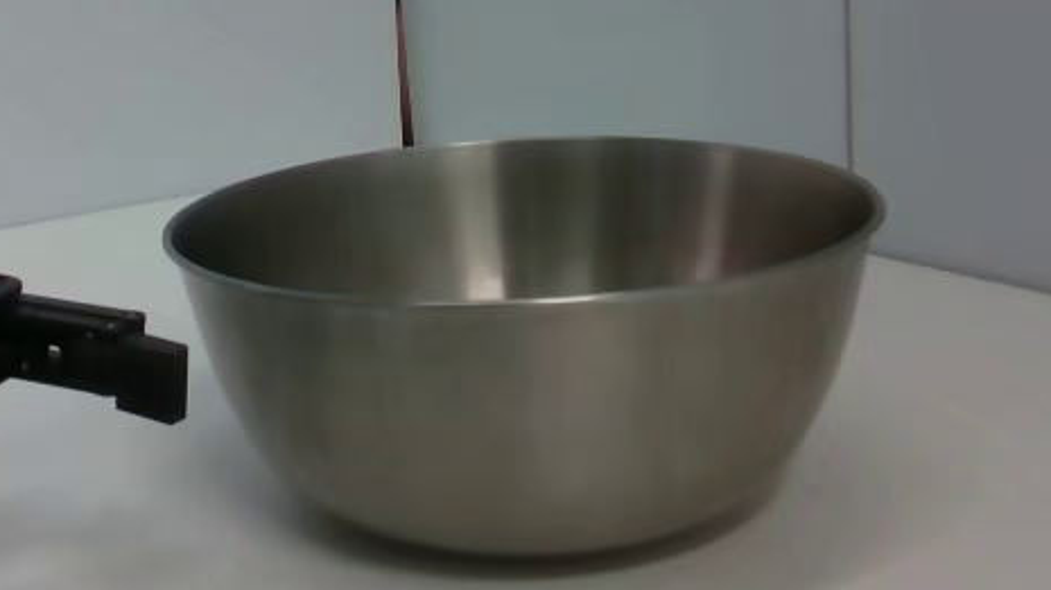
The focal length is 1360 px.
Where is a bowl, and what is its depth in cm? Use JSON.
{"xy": [527, 337], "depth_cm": 33.2}
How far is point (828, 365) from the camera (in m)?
0.379
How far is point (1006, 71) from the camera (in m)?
0.596
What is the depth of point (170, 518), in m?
0.432
